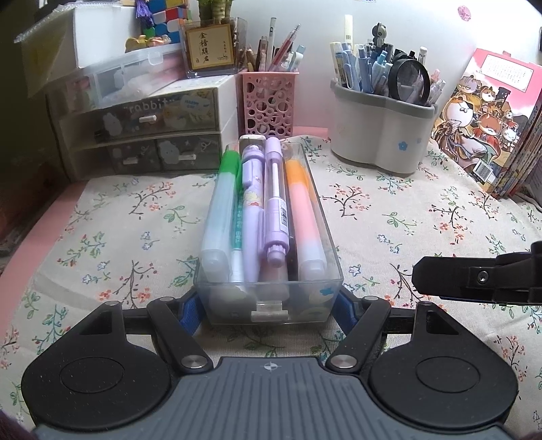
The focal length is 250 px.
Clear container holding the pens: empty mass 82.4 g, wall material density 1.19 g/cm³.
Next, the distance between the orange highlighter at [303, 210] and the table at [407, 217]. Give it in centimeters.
12.7 cm
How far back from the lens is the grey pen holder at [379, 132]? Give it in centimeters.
25.1 cm
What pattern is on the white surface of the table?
It has a floral pattern of small vines, leaves and flowers.
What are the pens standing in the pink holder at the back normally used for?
They are normally used for writing or drawing.
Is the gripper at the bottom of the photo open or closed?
The gripper is open, with its two black jaws apart on either side of the clear container's near end.
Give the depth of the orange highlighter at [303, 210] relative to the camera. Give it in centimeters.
15.5 cm
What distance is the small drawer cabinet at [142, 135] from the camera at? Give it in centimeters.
24.0 cm
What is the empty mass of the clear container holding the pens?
82.4 g
